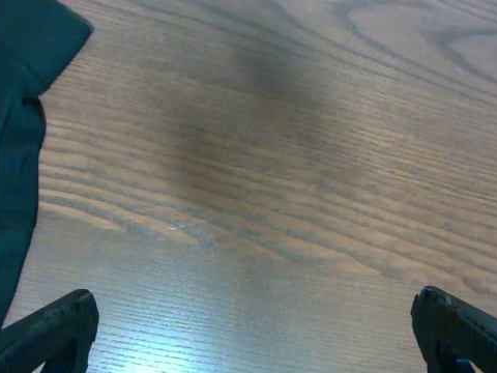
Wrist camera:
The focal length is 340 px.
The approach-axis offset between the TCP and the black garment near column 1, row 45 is 23.5 centimetres.
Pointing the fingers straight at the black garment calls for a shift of 21.6 centimetres left and 5.6 centimetres up.
